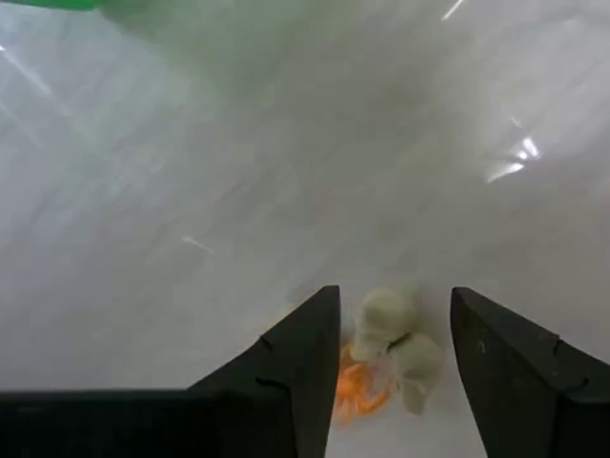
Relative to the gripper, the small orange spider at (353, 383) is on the left.
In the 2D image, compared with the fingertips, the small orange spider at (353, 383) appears lower.
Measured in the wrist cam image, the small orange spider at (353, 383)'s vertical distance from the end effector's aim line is 0.033 m down.
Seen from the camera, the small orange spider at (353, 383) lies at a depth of 0.129 m.
